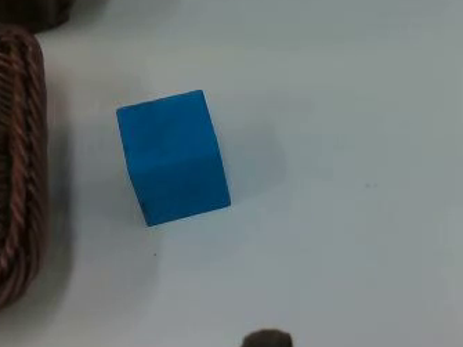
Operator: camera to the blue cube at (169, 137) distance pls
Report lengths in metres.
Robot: Around 0.450 metres.
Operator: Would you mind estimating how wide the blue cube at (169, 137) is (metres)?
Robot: 0.048 metres
